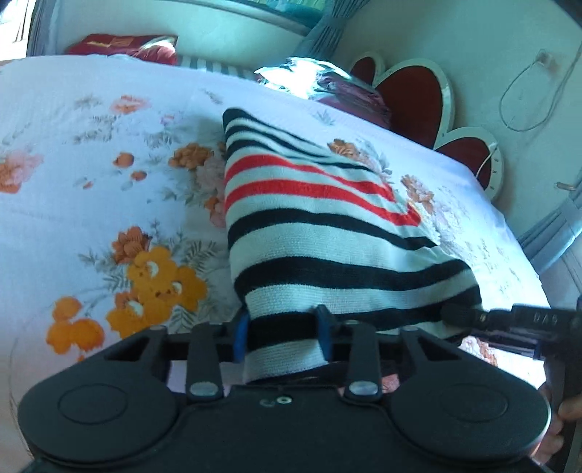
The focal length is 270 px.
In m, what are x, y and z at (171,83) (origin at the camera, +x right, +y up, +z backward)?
(-0.184, 0.266, -0.356)

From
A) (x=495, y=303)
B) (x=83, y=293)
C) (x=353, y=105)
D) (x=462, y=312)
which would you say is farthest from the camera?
(x=353, y=105)

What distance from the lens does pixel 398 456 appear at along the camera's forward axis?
0.037 metres

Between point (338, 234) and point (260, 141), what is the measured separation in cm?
13.1

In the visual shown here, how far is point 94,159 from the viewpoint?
20.2 centimetres

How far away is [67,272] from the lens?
13.3 cm

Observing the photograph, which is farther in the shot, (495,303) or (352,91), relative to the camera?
(352,91)

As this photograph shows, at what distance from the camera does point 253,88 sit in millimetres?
460

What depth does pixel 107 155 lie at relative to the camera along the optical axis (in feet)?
0.697

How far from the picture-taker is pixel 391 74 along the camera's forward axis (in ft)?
4.322

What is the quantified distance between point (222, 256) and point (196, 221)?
0.039 m

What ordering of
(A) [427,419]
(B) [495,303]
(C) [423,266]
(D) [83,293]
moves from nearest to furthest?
(A) [427,419] → (D) [83,293] → (C) [423,266] → (B) [495,303]

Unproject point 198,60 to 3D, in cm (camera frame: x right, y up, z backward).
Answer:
(-53.4, 115.9, -133.5)

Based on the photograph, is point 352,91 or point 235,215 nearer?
point 235,215

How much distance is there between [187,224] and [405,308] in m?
0.178

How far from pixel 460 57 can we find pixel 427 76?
250 millimetres

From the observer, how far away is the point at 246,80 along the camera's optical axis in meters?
0.474

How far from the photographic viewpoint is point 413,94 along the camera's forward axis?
1196mm

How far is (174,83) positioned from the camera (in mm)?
358

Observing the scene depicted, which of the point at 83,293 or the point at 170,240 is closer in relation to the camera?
the point at 83,293

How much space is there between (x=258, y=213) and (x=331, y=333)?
98mm

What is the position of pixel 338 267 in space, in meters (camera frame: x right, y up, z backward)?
(0.034, -0.014, -0.169)
